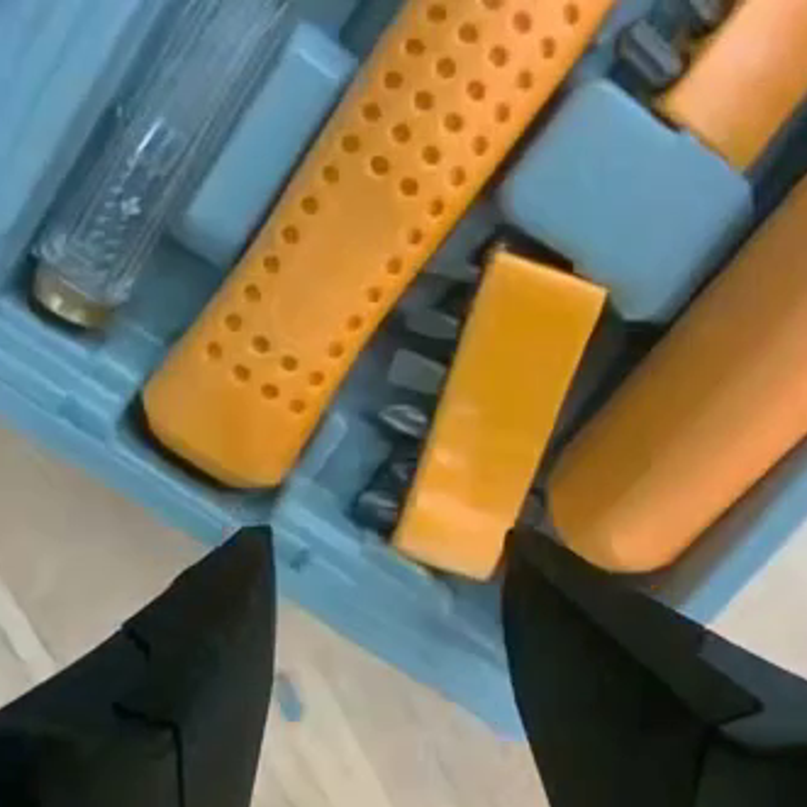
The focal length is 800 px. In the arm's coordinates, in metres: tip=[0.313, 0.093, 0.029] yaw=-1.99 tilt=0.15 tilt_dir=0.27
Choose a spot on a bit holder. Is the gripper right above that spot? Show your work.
Bit holder: pixel (486, 401)
Where the gripper would land: (417, 542)
Error right in the image ≈ 0.010 m
Error up in the image ≈ 0.022 m
Image right, in the arm's axes = (cos(yaw), sin(yaw)) = (cos(-1.99), sin(-1.99)) = (-0.407, -0.913)
Image up, in the arm's axes = (-sin(yaw), cos(yaw)) = (0.913, -0.407)
Move = error right · image right + error up · image up = 0.010 · (-0.407, -0.913) + 0.022 · (0.913, -0.407) = (0.016, -0.018) m
Target = tip + move = (0.313, 0.093) + (0.016, -0.018) = (0.329, 0.075) m
Length of the move = √(0.016² + (-0.018)²) = 0.024 m
Lined up (within 0.02 m)? 0.024 ≥ 0.02, so no
